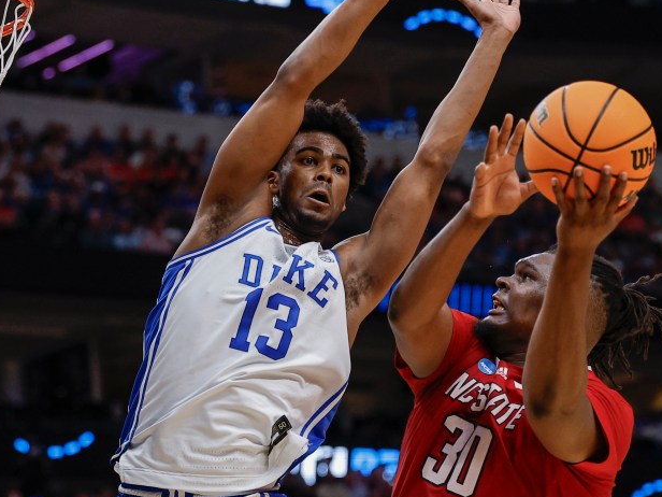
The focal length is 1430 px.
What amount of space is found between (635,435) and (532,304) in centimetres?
1567

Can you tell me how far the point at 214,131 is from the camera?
845 inches

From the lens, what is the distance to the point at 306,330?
3.91 m

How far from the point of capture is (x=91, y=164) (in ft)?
59.9

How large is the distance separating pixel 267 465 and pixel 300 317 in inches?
16.0

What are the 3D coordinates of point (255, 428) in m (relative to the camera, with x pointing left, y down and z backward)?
(0.20, 0.48, -3.80)

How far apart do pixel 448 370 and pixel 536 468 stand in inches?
17.8

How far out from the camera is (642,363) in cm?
2305

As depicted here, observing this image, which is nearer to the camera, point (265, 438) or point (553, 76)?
point (265, 438)

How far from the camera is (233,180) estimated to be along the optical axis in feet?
13.4

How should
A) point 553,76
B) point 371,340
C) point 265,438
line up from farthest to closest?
point 553,76, point 371,340, point 265,438

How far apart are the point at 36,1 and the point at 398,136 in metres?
6.22

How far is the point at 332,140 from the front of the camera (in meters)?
4.20

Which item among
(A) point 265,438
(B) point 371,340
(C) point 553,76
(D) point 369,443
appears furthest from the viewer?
(C) point 553,76

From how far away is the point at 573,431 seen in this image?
393 cm

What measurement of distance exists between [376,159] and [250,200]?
1783 centimetres

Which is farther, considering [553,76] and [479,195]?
[553,76]

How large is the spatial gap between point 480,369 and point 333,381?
2.32 feet

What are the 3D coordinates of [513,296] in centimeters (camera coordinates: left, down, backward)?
(-57, 15, -446)

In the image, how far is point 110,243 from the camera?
17314 mm

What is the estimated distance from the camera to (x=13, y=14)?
5.70 metres

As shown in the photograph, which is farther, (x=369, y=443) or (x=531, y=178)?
(x=369, y=443)

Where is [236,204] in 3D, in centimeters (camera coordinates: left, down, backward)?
(27, -12, -410)
